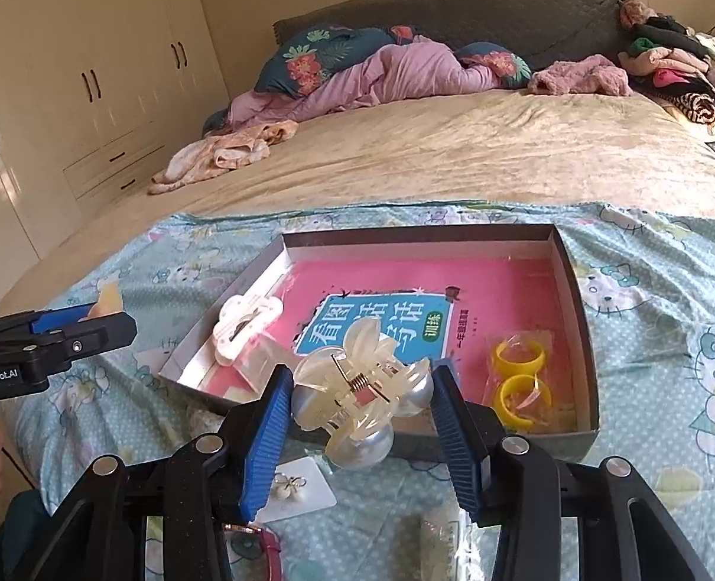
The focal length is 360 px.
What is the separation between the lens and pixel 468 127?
0.775 meters

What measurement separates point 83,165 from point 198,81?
117.5 cm

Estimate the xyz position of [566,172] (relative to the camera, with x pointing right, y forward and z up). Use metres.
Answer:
(0.335, 0.489, 0.187)

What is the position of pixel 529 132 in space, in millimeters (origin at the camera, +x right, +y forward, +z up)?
(375, 675, 345)

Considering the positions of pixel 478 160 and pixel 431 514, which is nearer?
pixel 431 514

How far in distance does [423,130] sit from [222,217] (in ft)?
1.772

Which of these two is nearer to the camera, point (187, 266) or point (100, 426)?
point (100, 426)

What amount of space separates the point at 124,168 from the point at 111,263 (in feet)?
6.034

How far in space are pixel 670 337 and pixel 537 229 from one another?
163 millimetres

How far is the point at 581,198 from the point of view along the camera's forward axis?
411 mm

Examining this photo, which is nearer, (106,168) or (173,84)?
(106,168)

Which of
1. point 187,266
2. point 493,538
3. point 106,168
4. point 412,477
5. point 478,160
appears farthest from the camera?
point 106,168

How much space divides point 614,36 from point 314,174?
1780mm

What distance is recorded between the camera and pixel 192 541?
44 mm

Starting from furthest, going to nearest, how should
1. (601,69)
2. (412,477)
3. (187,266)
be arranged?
(601,69)
(187,266)
(412,477)

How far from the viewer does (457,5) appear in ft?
4.687

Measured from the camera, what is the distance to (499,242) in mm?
330

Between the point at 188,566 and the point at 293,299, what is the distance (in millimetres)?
324

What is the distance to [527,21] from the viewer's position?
1.308m

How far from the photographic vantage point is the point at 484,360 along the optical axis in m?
0.242

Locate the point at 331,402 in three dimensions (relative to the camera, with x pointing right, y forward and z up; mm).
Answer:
(-7, 100, -32)

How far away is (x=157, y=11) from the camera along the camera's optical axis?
1741 mm

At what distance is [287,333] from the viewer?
0.314 metres
